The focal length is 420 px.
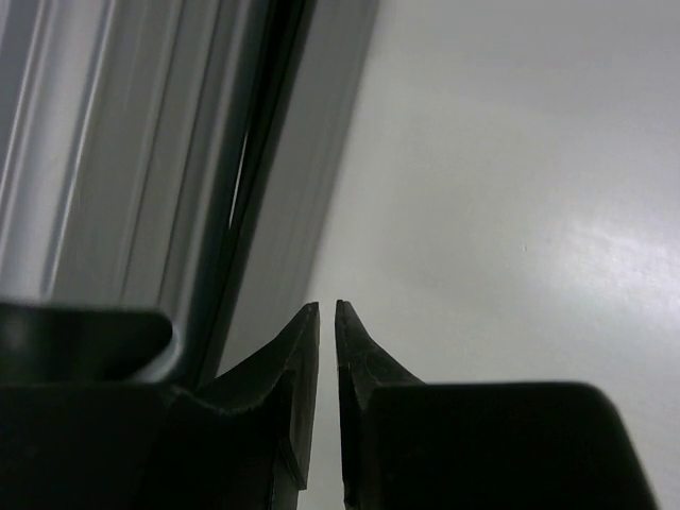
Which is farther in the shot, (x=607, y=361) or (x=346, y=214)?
(x=346, y=214)

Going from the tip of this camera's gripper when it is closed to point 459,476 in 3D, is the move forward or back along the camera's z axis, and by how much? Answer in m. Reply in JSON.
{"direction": "back", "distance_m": 0.117}

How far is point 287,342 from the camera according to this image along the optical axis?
11.6 centimetres

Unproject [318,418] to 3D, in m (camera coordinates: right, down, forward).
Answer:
(-0.017, 0.113, 0.296)

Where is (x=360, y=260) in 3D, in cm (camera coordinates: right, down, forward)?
(1.3, 0.2, 30.5)

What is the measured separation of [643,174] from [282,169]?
244 millimetres

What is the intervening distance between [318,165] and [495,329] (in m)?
0.179

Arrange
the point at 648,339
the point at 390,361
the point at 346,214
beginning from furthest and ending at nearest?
1. the point at 346,214
2. the point at 648,339
3. the point at 390,361

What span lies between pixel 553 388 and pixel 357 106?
321 mm

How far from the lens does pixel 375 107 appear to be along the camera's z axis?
0.322 meters

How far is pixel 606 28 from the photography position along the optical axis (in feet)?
0.894

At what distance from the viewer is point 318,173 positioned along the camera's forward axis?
33.0 cm

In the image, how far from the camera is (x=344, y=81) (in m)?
0.335

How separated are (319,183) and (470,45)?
14.9cm

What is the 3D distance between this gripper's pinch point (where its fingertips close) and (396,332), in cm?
14.7

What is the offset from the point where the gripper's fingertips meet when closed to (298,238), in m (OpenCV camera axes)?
(-0.029, -0.034, 0.177)

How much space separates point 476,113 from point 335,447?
0.828 ft

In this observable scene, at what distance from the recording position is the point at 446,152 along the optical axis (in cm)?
29.6

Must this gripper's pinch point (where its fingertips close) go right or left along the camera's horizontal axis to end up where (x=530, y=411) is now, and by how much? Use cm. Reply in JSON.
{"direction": "right", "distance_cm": 2.0}

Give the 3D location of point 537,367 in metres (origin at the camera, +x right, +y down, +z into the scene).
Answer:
(0.118, 0.066, 0.252)

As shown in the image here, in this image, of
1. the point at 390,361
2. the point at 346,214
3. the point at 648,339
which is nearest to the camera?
the point at 390,361

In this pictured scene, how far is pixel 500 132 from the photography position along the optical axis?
0.284 m

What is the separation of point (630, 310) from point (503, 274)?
72mm

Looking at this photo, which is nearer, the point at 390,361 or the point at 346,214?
the point at 390,361

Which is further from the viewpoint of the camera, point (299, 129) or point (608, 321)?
point (299, 129)

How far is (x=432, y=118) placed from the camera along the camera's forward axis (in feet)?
0.997

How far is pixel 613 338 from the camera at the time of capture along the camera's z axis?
24.0 centimetres
